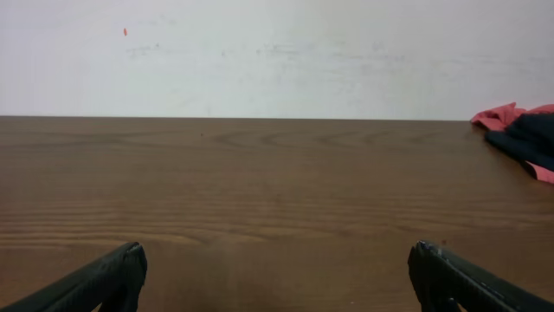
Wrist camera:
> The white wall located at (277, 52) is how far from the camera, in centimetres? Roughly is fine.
56 cm
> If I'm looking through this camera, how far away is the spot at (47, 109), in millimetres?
553 mm
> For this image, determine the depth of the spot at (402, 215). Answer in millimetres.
373 mm
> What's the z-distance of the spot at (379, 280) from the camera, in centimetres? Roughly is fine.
28 cm
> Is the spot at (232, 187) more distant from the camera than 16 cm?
Yes
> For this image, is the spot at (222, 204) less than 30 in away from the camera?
Yes
